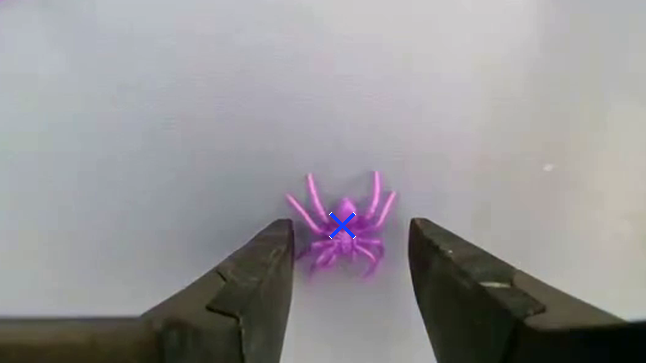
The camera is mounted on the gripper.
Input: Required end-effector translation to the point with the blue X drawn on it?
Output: left: 0.002 metres, then up: 0.005 metres, then forward: 0.000 metres
